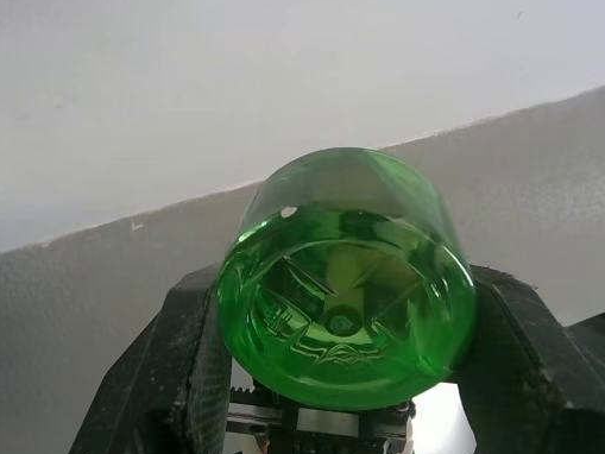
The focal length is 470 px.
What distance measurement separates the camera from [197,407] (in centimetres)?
6.6

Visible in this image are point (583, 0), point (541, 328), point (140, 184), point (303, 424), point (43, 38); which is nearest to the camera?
point (541, 328)

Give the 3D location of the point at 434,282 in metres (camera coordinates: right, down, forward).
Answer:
(0.021, 0.009, 0.074)

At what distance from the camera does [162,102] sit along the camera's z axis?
0.394 metres

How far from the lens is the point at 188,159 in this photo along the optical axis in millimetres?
541

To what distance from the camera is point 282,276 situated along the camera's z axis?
79 mm

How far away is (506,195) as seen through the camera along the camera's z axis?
0.694 m

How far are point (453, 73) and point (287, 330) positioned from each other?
0.512 m

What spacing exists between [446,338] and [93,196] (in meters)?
0.553

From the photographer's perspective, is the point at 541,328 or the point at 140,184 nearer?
the point at 541,328

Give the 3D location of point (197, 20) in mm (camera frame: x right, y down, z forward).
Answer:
(-68, -134, 306)

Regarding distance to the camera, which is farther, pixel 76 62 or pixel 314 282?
pixel 76 62

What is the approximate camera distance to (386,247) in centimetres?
7.3

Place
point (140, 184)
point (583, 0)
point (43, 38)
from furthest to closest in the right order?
point (140, 184) > point (583, 0) > point (43, 38)

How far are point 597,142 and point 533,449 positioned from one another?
76.7cm

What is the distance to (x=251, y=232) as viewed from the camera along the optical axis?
7.8 cm

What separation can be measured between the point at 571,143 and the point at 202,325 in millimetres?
752

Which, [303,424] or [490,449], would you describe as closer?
[490,449]

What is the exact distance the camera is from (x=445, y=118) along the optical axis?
2.075 feet

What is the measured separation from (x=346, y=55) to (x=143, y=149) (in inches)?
8.62

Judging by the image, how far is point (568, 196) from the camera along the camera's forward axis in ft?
2.333

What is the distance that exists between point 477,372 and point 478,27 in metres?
0.442

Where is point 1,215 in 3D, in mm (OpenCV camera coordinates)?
(-336, -13, 516)
